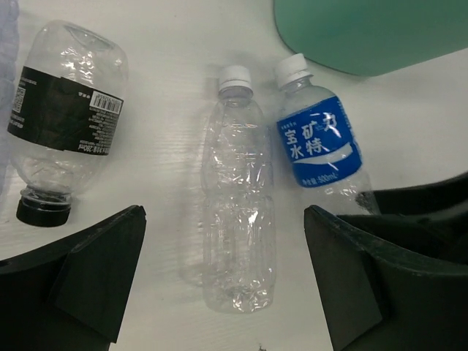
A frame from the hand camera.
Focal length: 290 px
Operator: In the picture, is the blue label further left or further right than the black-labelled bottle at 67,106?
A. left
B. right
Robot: B
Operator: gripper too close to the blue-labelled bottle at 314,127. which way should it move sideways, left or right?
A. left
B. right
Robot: A
